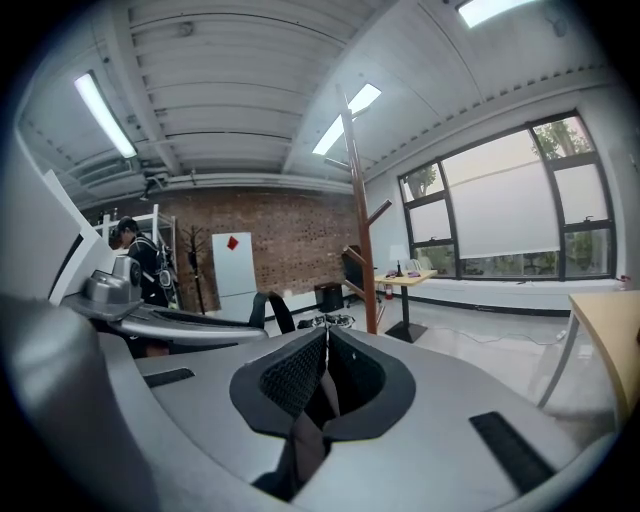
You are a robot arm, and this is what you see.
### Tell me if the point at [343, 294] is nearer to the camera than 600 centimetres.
Yes.

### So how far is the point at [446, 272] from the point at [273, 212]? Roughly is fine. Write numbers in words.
Three hundred thirty-two centimetres.

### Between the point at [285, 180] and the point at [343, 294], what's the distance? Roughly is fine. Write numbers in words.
Two hundred forty-eight centimetres.

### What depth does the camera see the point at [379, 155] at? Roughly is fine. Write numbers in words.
Two hundred forty-eight centimetres.

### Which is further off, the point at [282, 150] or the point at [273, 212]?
The point at [273, 212].

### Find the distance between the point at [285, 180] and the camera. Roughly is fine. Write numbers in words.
Two hundred forty-two centimetres.

